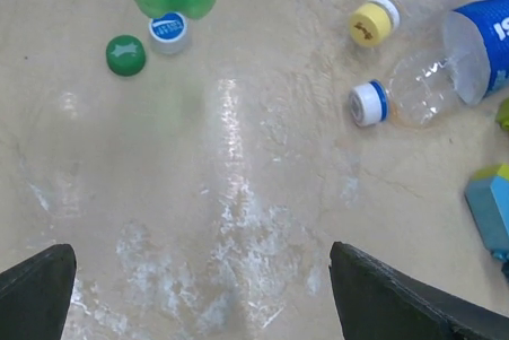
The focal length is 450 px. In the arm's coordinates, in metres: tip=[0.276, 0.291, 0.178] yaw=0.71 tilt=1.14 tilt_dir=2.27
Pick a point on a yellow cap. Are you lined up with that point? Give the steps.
Yellow cap: at (370, 24)
Going straight down, the gripper lands at: (194, 288)
Error right in the image ≈ 0.122 m
Error up in the image ≈ 0.181 m
Image right, in the arm's axes = (cos(yaw), sin(yaw)) = (cos(0.71), sin(0.71)) = (0.758, 0.652)
Image up, in the arm's axes = (-sin(yaw), cos(yaw)) = (-0.652, 0.758)
Move = error right × image right + error up × image up = 0.122 × (0.758, 0.652) + 0.181 × (-0.652, 0.758) = (-0.026, 0.217) m
Goal = tip + move = (0.276, 0.291) + (-0.026, 0.217) = (0.250, 0.508) m
Length of the move = √((-0.026)² + 0.217²) = 0.219 m
Lined up (within 0.02 m)? 0.219 ≥ 0.02, so no
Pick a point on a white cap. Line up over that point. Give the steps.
White cap: at (169, 29)
Going straight down, the gripper lands at: (194, 288)
Error right in the image ≈ -0.021 m
Error up in the image ≈ 0.191 m
Image right, in the arm's axes = (cos(yaw), sin(yaw)) = (cos(0.71), sin(0.71)) = (0.758, 0.652)
Image up, in the arm's axes = (-sin(yaw), cos(yaw)) = (-0.652, 0.758)
Move = error right × image right + error up × image up = -0.021 × (0.758, 0.652) + 0.191 × (-0.652, 0.758) = (-0.140, 0.131) m
Goal = tip + move = (0.276, 0.291) + (-0.140, 0.131) = (0.136, 0.422) m
Length of the move = √((-0.140)² + 0.131²) = 0.192 m
Already lined up (within 0.02 m)? 0.192 ≥ 0.02, so no
